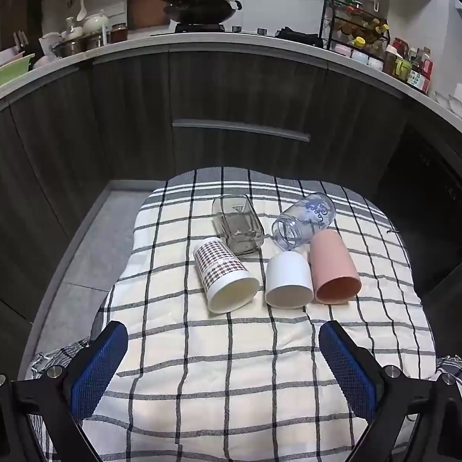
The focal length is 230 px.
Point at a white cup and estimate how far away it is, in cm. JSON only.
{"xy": [288, 282], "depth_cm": 28.6}
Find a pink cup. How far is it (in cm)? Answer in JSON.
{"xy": [334, 273], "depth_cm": 29.5}
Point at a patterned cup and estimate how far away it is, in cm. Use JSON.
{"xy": [224, 274], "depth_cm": 28.6}
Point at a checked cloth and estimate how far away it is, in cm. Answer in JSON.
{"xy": [226, 360], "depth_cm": 28.2}
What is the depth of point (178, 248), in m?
0.386
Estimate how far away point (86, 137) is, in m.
0.804
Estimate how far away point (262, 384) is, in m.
0.262
